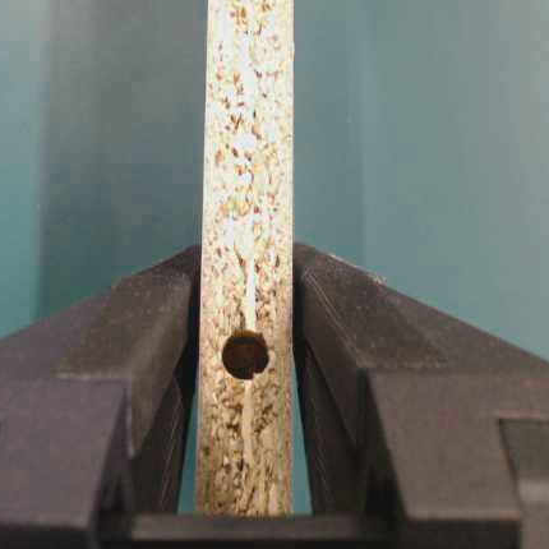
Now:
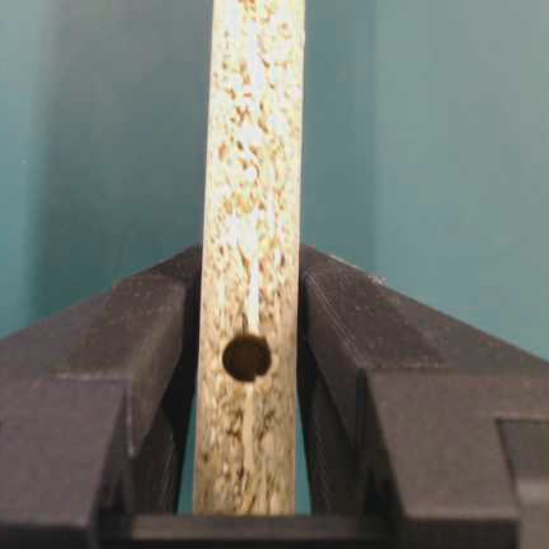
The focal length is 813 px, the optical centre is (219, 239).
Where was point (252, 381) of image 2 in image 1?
[250, 376]
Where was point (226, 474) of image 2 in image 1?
[226, 466]
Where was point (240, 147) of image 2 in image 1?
[235, 153]
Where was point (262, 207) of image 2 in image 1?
[257, 210]
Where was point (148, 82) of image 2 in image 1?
[146, 96]
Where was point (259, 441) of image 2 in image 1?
[258, 434]
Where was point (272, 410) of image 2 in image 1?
[270, 404]
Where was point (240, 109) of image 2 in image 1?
[234, 117]
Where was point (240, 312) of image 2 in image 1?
[238, 310]
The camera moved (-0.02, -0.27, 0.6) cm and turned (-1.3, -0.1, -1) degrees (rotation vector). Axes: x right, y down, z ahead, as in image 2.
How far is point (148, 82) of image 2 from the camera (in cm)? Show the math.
Match in image 1: (146, 96)
Lens distortion: small
Without the rotation = (146, 96) rotated by (1.3, 0.1, 1) degrees = (150, 76)
Shift in y = 76 - 82 = -6 px, too small to triangulate
Depth ~ 19.3 cm
